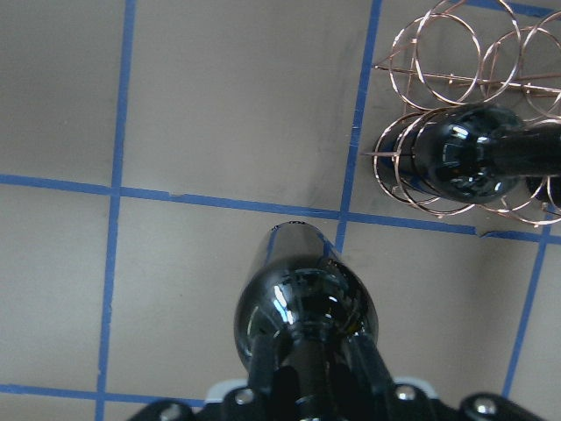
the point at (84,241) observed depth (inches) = 17.1
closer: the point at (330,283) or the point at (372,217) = point at (330,283)
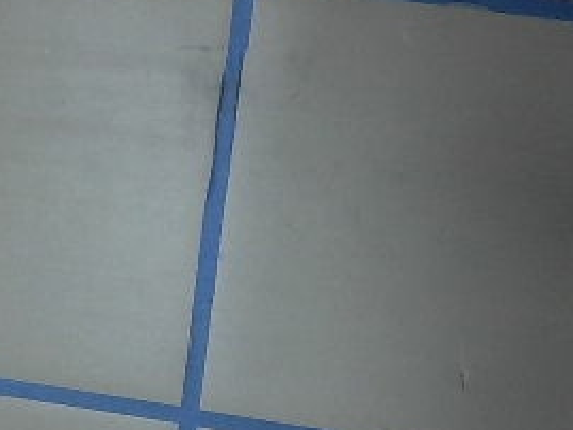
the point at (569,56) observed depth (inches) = 19.1
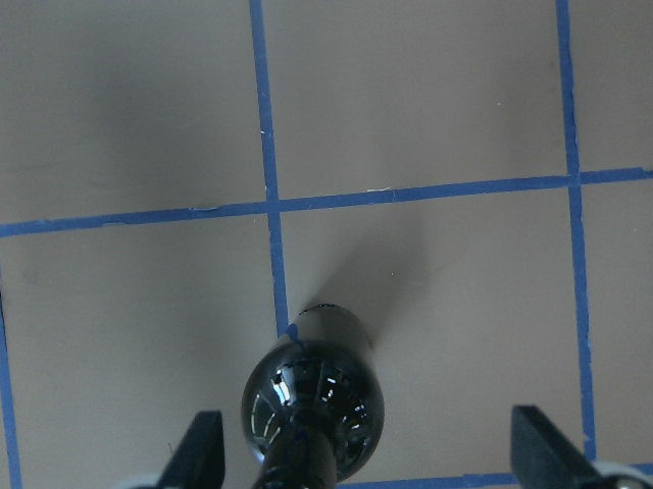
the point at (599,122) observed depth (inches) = 14.6
